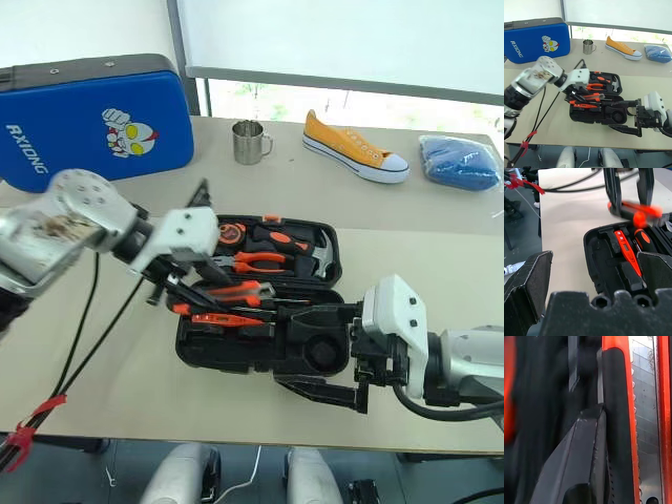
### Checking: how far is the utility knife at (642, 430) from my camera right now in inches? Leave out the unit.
3.9

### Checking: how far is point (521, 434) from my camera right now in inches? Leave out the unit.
7.3

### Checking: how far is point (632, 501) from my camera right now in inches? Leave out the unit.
3.7

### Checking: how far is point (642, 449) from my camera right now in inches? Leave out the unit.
3.9

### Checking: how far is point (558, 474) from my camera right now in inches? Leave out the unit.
2.5

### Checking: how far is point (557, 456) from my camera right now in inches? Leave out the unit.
2.7

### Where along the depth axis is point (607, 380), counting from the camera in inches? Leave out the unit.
3.7

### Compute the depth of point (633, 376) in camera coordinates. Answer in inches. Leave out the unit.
3.9

